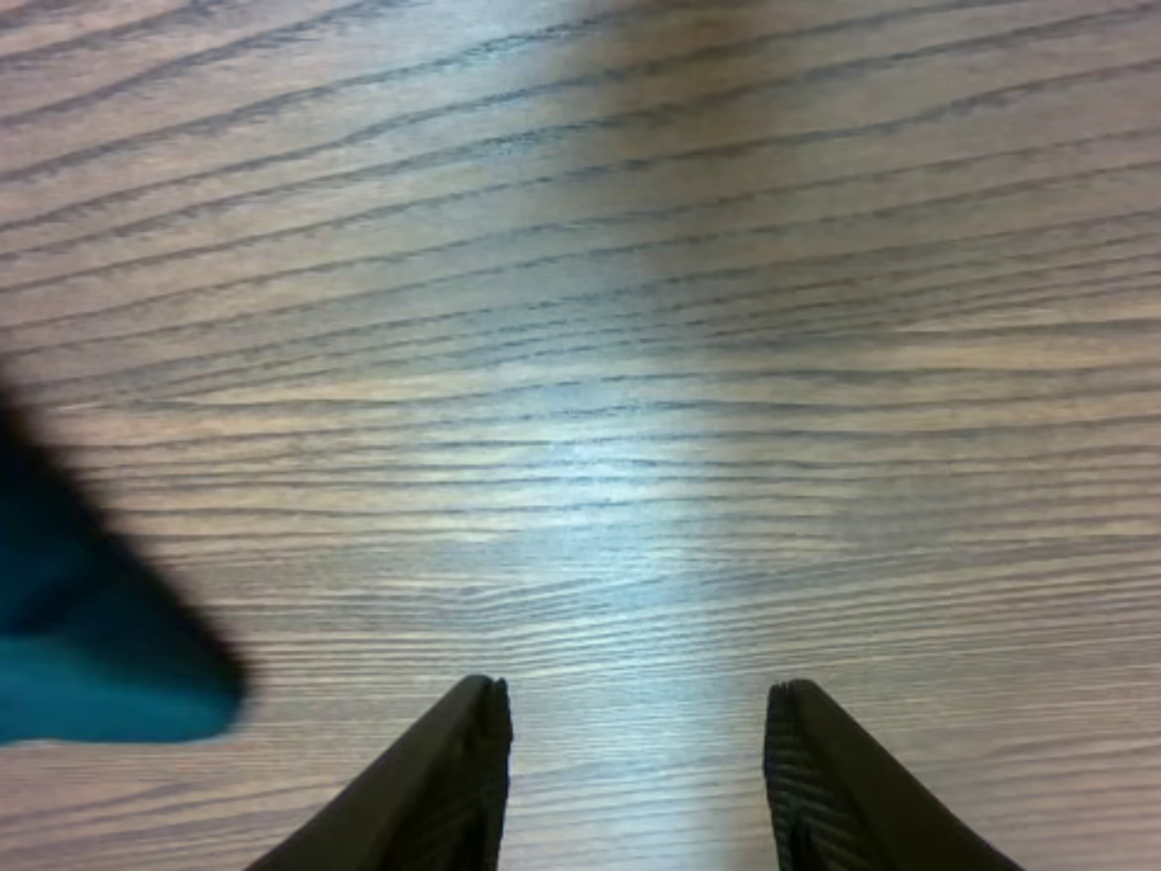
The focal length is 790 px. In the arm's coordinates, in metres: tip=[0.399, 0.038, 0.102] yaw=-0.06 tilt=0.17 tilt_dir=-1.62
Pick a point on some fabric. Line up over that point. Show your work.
Fabric: pixel (37, 642)
Going straight down, the gripper lands at: (636, 321)
Error right in the image ~ -0.174 m
Error up in the image ~ -0.097 m
Image right, in the arm's axes = (cos(yaw), sin(yaw)) = (cos(-0.06), sin(-0.06)) = (0.998, -0.060)
Image up, in the arm's axes = (-sin(yaw), cos(yaw)) = (0.060, 0.998)
Move = error right * image right + error up * image up = -0.174 * (0.998, -0.060) + (-0.097) * (0.060, 0.998) = (-0.179, -0.086) m
Goal = tip + move = (0.399, 0.038) + (-0.179, -0.086) = (0.220, -0.048) m
Length of the move = sqrt((-0.179)**2 + (-0.086)**2) = 0.199 m
Lined up already (within 0.02 m)? 0.199 >= 0.02, so no
